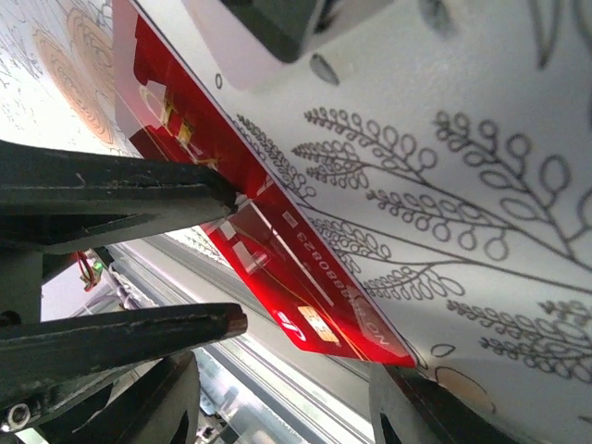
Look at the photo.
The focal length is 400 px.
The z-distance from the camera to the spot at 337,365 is 12cm.
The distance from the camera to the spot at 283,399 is 17cm.
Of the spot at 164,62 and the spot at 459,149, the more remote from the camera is the spot at 164,62.
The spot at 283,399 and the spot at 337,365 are 6cm apart.
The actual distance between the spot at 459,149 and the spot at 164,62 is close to 5cm.
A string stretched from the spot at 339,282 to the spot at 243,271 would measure 4cm.
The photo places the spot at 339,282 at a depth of 7cm.
